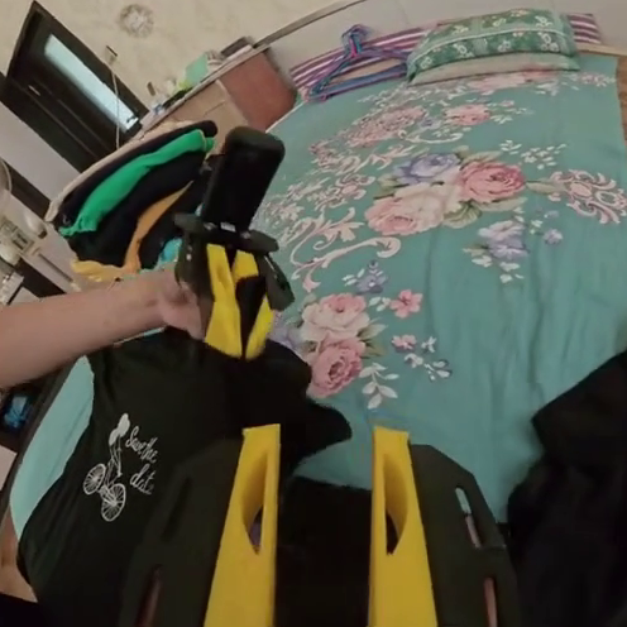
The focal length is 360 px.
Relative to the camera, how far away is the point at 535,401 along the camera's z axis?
1.104 ft

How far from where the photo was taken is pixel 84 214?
0.767 metres

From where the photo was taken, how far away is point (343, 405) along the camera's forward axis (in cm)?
44.4

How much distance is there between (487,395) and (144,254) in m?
0.860

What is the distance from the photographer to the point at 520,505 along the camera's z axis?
253mm

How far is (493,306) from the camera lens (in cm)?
44.5

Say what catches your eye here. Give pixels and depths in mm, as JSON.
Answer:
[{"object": "black shirt", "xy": [116, 449], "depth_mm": 638}]

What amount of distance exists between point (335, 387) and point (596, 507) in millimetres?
340

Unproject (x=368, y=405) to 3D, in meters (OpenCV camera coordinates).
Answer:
(0.069, 0.111, 0.428)

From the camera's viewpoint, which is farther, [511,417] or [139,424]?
[139,424]

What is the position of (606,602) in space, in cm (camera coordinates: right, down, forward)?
(20.5, 17.0, 13.2)

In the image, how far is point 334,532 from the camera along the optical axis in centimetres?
26.6

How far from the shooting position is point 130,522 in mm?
477

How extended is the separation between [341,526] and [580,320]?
0.374 m

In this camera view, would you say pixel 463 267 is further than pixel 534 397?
Yes

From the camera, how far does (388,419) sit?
40.3 cm

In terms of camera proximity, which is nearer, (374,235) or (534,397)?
(534,397)

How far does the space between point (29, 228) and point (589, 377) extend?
3.160m
